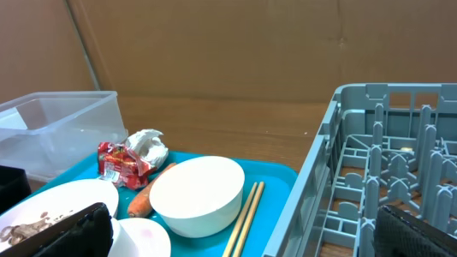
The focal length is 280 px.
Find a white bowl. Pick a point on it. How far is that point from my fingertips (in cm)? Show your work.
Where the fingertips would meet: pixel (241, 219), depth: about 9.5 cm
White bowl: pixel (196, 194), depth: about 34.7 cm
Ahead = object depth - fingertip depth = 34.7 - 9.5 = 25.2 cm
Right of the fingertips: about -5.7 cm
Down from the fingertips: about 6.1 cm
Straight-line distance = sqrt(ahead^2 + right^2 + down^2) = sqrt(25.2^2 + (-5.7)^2 + 6.1^2) = 26.5 cm
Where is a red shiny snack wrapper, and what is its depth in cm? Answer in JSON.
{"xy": [123, 170], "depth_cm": 45.6}
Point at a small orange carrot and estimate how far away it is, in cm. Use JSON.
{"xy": [139, 209], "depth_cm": 35.8}
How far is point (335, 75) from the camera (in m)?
0.60
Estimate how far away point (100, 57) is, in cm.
93.1
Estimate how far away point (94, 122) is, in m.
0.54
